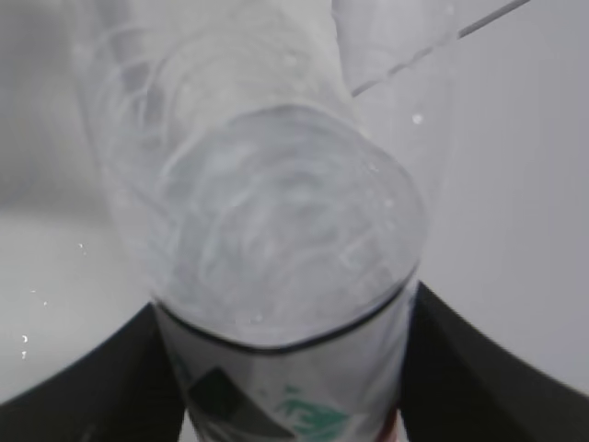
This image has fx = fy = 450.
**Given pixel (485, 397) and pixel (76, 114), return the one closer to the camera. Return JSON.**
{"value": "pixel (485, 397)"}

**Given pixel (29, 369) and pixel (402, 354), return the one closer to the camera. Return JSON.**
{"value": "pixel (402, 354)"}

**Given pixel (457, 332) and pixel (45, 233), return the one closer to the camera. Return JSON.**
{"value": "pixel (457, 332)"}

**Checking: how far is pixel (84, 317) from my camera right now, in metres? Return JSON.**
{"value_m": 0.232}

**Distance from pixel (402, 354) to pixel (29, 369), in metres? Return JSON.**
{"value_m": 0.185}

